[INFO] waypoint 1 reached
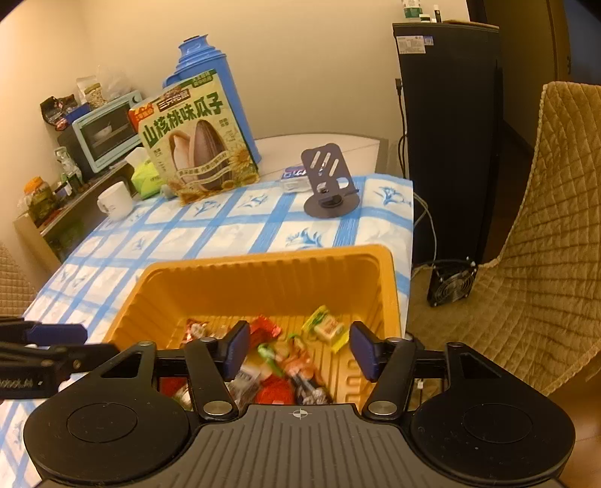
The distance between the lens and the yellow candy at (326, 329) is 25.6 centimetres.
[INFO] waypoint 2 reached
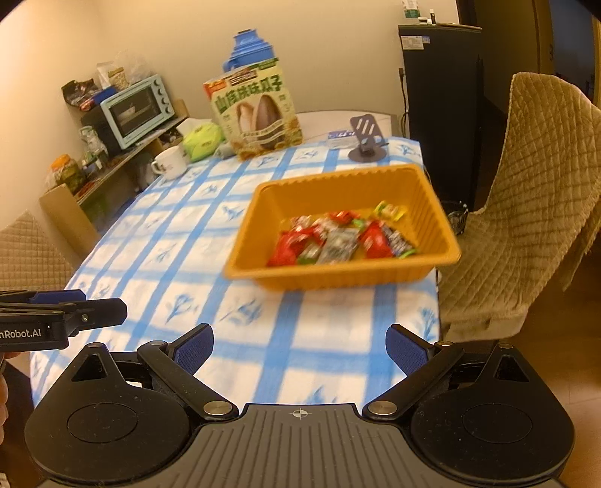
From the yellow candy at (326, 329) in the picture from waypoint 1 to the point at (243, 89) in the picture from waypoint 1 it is 117.9 centimetres.
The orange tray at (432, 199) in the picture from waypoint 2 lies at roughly 34.8 centimetres from the camera.
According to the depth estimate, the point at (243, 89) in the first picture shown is 105.9 centimetres from the camera.
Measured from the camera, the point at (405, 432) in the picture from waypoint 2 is 4.8 centimetres away.
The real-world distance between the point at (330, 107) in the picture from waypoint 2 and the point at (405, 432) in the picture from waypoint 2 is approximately 142.8 centimetres.
